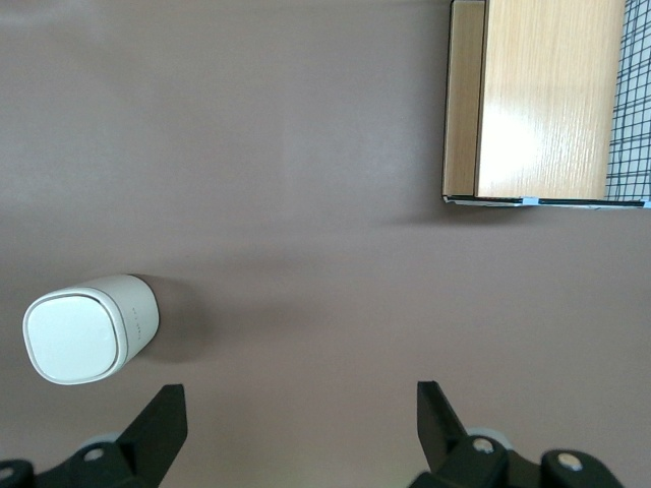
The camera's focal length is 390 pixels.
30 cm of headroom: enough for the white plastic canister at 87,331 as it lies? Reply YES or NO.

YES

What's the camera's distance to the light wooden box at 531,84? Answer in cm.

45.8 cm

